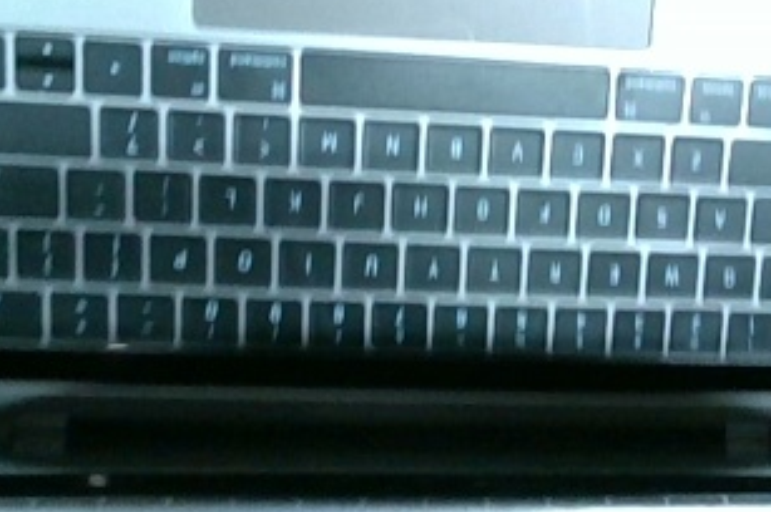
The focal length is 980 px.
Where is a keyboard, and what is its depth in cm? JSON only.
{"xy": [161, 197], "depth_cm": 28.3}
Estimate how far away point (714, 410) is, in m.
0.32
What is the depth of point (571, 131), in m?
0.30
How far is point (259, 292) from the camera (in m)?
0.29
